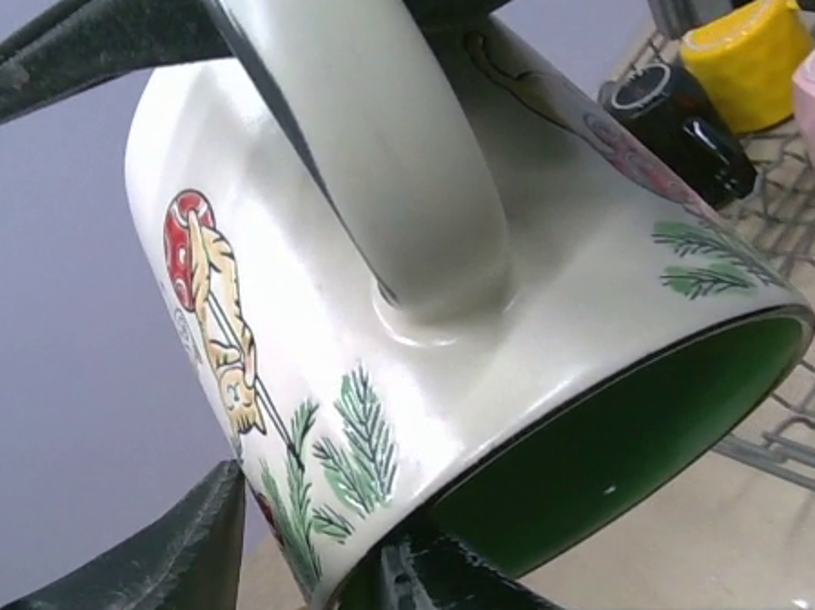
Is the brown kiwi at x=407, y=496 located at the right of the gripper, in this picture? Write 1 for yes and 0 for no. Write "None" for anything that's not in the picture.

None

Locate the cream mug with one point. Write "None" for anything that's not in the picture.

x=480, y=333

